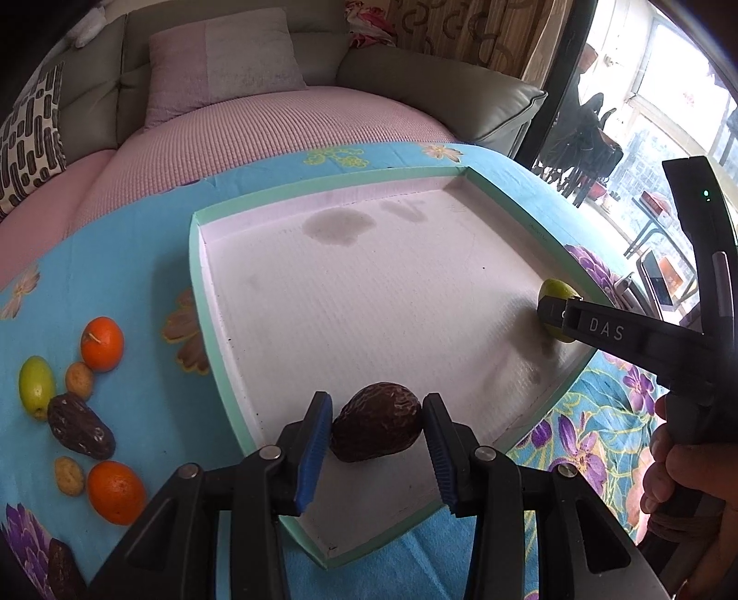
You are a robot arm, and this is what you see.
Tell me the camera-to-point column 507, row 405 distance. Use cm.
about 15.7 centimeters

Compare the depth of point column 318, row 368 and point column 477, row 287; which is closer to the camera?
point column 318, row 368

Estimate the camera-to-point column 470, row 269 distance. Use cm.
about 21.8 centimeters

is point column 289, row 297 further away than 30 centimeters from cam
no

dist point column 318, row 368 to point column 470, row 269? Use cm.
about 14.5 centimeters

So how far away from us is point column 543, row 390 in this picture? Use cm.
about 16.7 centimeters

